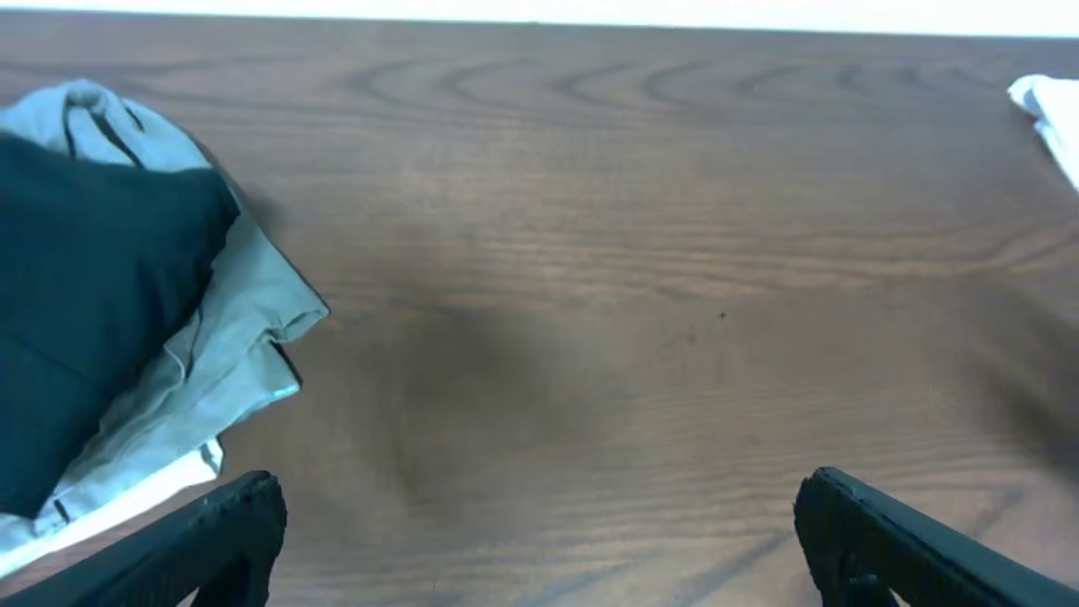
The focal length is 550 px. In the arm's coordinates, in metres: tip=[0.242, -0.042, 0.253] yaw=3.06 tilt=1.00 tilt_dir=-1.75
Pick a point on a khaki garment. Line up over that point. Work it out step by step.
Khaki garment: pixel (236, 338)
Spot straight below the gripper: (471, 589)
Error right in the picture ~ -0.158 m
Error up in the picture ~ 0.138 m
Picture right, in the arm's axes = (cos(yaw), sin(yaw)) = (cos(3.06), sin(3.06)) = (-0.997, 0.082)
Picture up, in the arm's axes = (-sin(yaw), cos(yaw)) = (-0.082, -0.997)
Move = error right * picture right + error up * picture up = -0.158 * (-0.997, 0.082) + 0.138 * (-0.082, -0.997) = (0.146, -0.151) m
Goal = tip + move = (0.242, -0.042) + (0.146, -0.151) = (0.388, -0.193) m
Distance to move = sqrt(0.146**2 + (-0.151)**2) = 0.210 m
Lined up before moving (within 0.02 m)? 0.210 >= 0.02, so no
